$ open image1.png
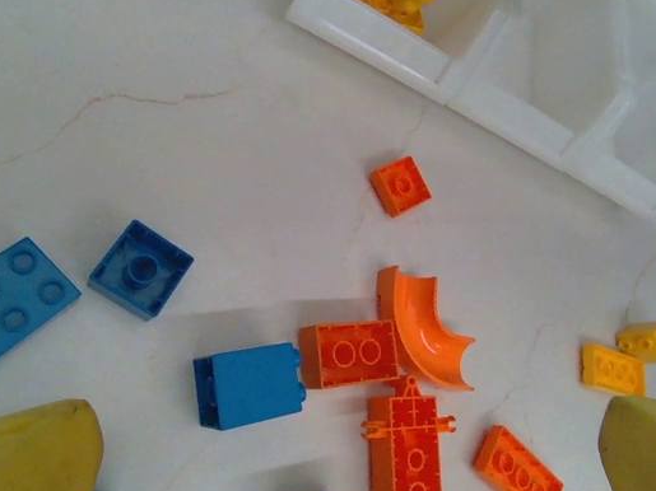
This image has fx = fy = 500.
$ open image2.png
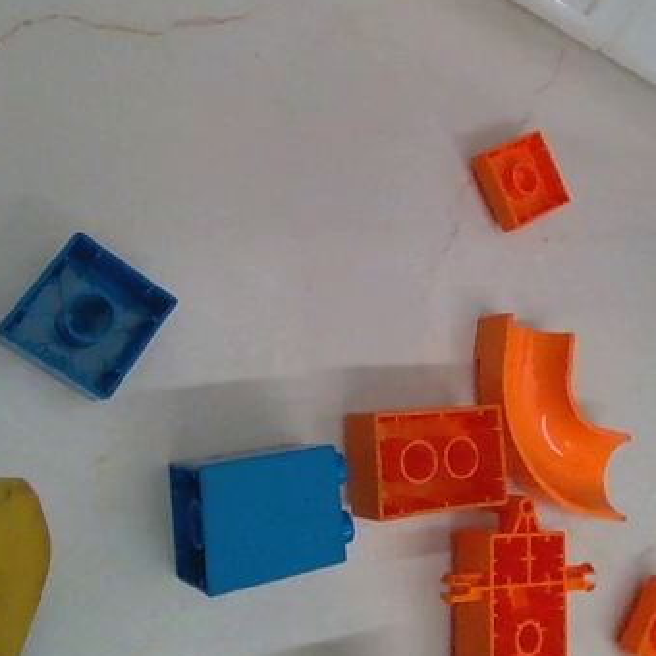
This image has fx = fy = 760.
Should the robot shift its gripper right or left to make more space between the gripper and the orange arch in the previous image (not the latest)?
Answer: left
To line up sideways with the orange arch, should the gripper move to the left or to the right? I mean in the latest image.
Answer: right
